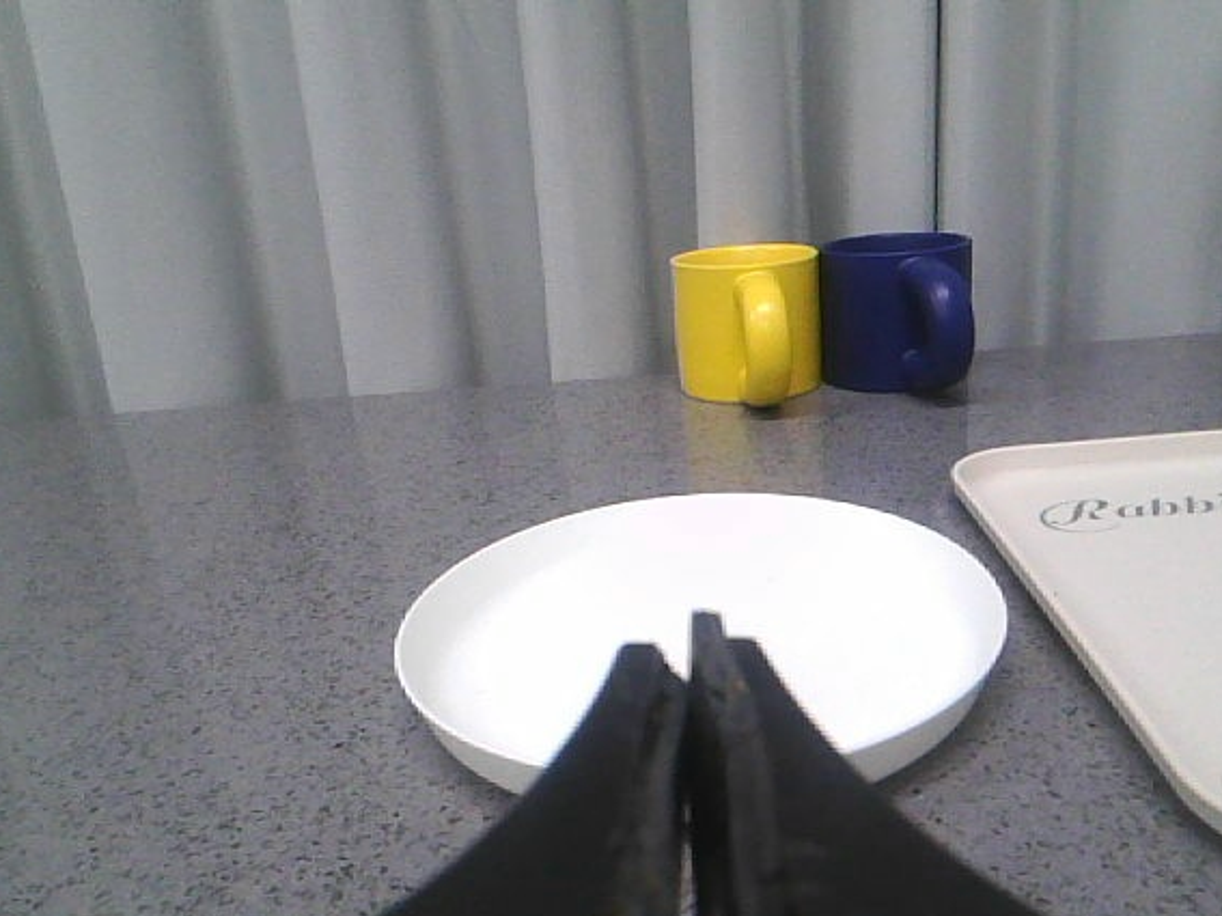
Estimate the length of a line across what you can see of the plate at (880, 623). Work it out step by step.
True span: about 17.8 cm
Edges: (395, 650), (1004, 629)
Apparent span = sqrt((1004 - 395)^2 + (650 - 629)^2) = 609 px
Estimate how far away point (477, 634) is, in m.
0.353
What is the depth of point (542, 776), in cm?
8.9
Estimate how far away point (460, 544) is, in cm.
44.8
